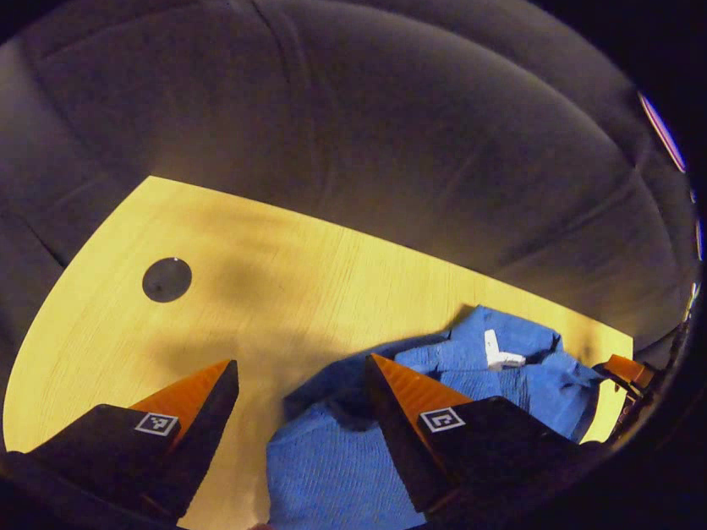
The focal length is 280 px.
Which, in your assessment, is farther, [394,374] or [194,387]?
[394,374]

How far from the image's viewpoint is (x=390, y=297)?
29.2 cm

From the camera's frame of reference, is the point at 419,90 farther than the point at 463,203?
No

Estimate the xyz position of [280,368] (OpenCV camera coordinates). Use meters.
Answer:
(-0.066, 0.114, 0.236)

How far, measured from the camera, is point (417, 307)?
0.961ft

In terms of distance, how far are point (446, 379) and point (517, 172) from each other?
23.1 centimetres

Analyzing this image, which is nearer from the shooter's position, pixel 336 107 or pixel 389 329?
pixel 336 107

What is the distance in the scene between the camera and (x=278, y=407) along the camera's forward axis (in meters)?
0.216

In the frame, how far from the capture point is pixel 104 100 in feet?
0.477

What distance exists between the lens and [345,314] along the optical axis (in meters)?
0.274

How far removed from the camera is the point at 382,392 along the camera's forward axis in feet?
0.387

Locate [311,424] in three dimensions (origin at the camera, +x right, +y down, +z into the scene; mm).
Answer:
(-28, 157, 194)

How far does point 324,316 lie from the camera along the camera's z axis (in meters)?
0.270

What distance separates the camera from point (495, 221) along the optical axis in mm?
256

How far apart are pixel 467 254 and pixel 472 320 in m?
0.092

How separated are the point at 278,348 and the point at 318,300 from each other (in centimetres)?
7.0

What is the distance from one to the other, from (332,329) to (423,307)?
106 millimetres

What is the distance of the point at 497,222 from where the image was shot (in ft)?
0.841

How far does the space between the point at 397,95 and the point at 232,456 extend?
0.377 meters

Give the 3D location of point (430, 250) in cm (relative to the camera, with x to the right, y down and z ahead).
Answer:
(9.7, -2.0, 32.8)

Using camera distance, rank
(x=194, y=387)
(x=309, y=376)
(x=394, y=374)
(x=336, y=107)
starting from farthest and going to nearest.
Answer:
(x=309, y=376)
(x=336, y=107)
(x=394, y=374)
(x=194, y=387)

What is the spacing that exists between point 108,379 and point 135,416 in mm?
231

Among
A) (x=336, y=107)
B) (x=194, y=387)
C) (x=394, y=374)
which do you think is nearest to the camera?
(x=194, y=387)
